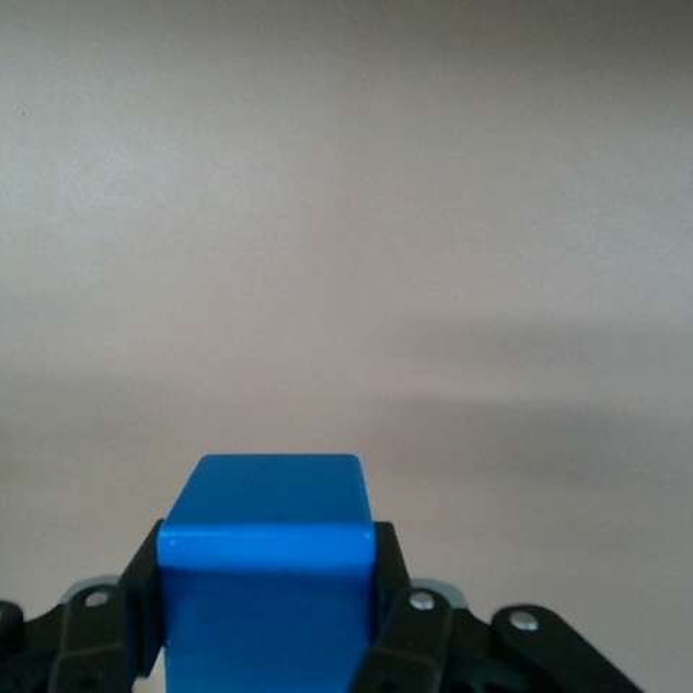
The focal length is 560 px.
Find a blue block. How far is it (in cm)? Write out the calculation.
Position in the image: (269, 534)
Edge pixels: (160, 573), (371, 573)
Apparent span = 371 - 160 = 211 px
Real span ≈ 4.9 cm
Distance = focal length * real span / apparent span = 560 * 4.9 / 211 = 13.0 cm
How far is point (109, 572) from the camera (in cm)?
45.7
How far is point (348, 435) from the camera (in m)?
0.427
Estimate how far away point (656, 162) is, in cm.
38.1
